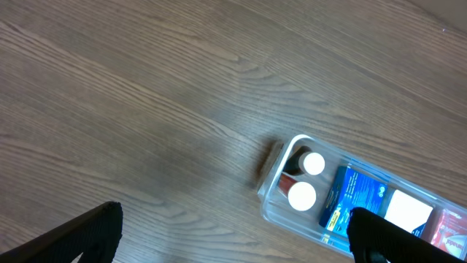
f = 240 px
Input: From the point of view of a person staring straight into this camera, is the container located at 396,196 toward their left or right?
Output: left
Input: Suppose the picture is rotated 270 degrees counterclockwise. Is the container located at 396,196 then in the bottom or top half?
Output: bottom
